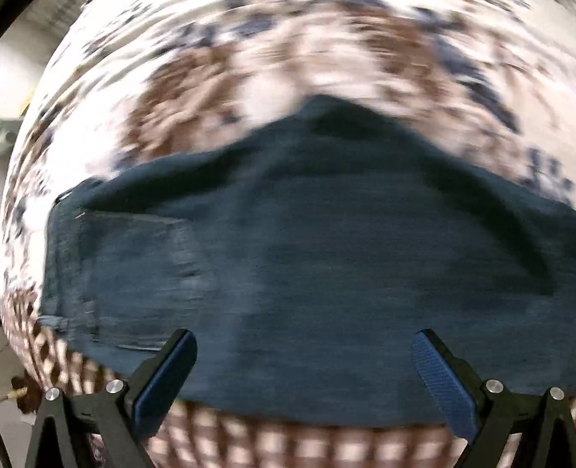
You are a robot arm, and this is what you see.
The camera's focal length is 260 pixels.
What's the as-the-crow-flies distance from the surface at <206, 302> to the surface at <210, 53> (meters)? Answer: 0.235 m
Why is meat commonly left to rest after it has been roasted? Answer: Resting helps the meat retain its juices when it is carved.
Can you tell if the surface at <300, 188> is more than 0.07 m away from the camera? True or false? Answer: true
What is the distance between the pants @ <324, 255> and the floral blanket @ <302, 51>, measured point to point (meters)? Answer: 0.174 m
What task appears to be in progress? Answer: The gripper appears to be handling or folding a garment laid out on a patterned surface.
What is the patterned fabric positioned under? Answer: The patterned fabric is under a dark blue garment.
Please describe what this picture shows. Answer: A dark blue garment that appears to be a pair of jeans lies on patterned fabric in brown, cream and blue, with two black gripper fingers visible at the bottom of the view.
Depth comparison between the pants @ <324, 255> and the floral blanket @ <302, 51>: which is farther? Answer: the floral blanket
